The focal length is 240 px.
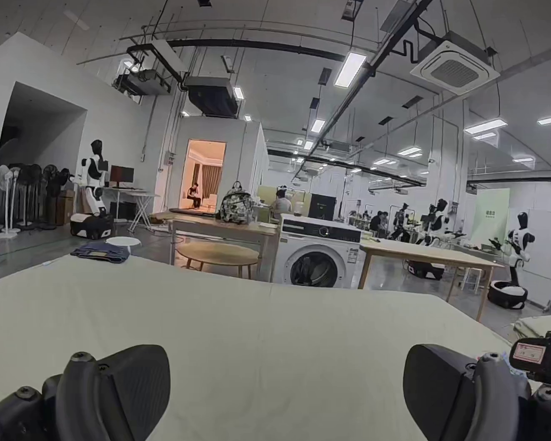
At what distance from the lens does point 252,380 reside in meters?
0.45

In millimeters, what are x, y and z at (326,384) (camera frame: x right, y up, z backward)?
(117, -383, -459)

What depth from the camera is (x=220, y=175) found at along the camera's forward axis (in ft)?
21.43

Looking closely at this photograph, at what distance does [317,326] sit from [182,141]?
6.83 m

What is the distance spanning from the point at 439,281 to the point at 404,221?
9.772 feet

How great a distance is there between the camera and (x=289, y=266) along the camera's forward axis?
1670 millimetres

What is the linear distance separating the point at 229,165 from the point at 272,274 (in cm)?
531.3

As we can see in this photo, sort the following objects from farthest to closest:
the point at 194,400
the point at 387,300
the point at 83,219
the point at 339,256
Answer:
the point at 83,219 > the point at 339,256 > the point at 387,300 > the point at 194,400

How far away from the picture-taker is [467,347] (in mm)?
589

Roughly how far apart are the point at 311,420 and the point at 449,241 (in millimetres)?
4770

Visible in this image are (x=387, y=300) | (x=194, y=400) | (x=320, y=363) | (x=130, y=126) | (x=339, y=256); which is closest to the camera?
(x=194, y=400)

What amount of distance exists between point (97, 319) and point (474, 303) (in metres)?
4.28

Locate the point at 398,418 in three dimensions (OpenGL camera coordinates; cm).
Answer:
(25.8, -41.6, -33.7)

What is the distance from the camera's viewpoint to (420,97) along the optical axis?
247.86 inches

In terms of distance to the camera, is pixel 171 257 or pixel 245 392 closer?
pixel 245 392

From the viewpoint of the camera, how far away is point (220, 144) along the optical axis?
6634 mm

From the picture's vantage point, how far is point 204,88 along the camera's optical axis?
192.14 inches

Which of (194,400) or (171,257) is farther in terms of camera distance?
(171,257)

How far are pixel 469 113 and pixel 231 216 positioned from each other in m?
8.44

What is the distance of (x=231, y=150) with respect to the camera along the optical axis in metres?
6.46

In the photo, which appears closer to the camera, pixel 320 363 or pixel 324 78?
pixel 320 363

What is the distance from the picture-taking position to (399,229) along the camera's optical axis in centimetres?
649.1

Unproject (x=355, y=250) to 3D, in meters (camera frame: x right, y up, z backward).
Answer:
(0.580, -0.217, -1.652)
